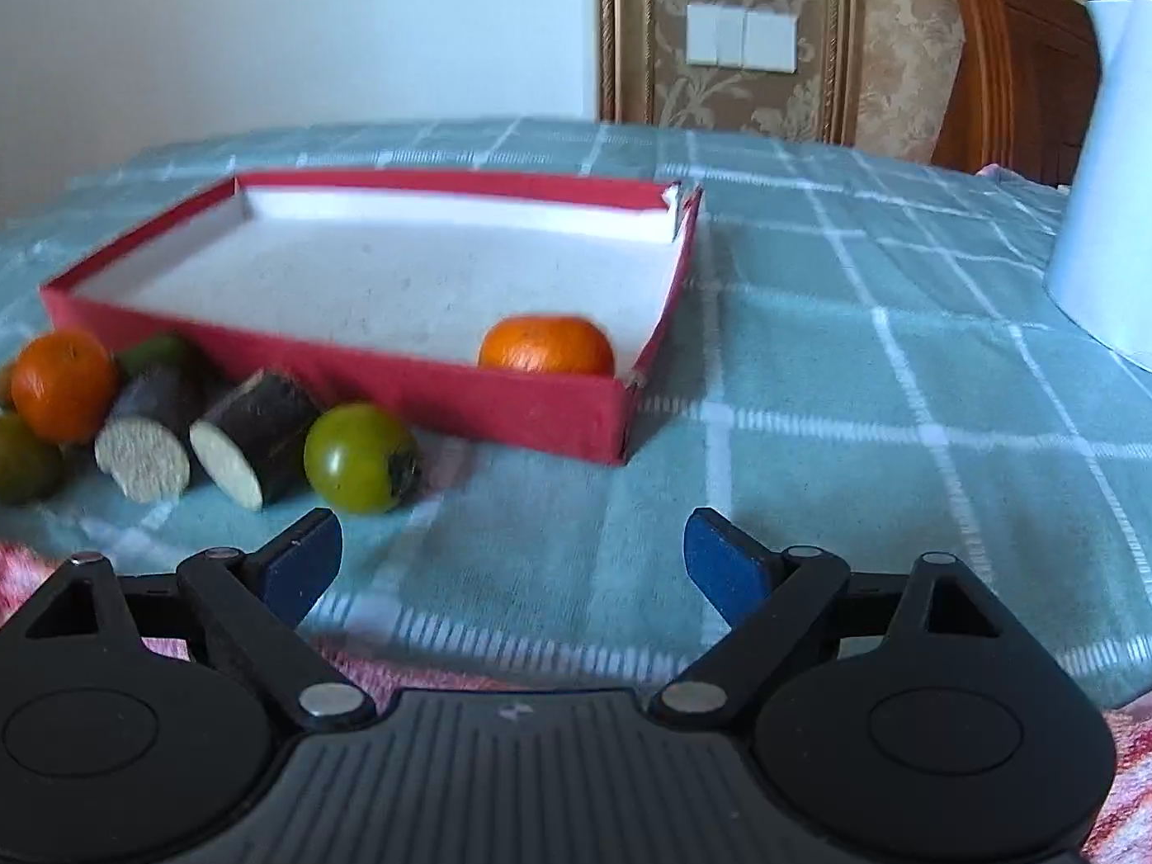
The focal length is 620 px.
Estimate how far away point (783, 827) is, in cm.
3.7
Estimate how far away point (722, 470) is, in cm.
19.2
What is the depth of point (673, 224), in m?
0.327
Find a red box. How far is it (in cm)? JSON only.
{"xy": [365, 283], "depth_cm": 30.9}
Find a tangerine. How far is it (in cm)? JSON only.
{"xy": [63, 376], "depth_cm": 17.1}
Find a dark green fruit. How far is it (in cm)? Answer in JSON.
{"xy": [361, 459], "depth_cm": 16.9}
